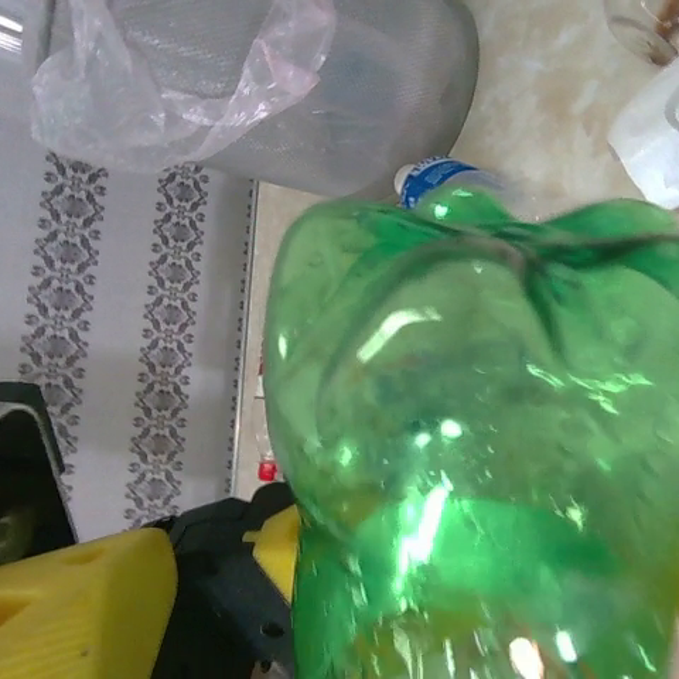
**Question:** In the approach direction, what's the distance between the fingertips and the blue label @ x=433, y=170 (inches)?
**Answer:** 14.2

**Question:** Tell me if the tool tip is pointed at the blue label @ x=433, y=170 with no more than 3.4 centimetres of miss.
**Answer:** Yes

